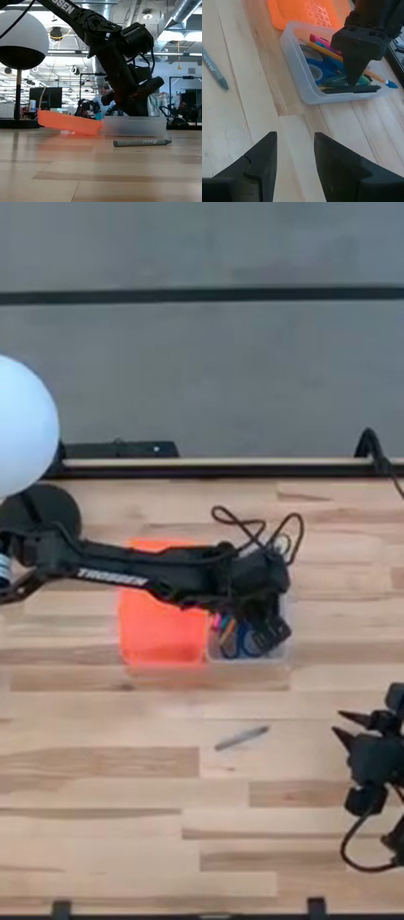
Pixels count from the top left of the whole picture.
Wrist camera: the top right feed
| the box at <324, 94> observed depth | 0.25 m |
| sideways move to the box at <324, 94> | 0.05 m to the right |
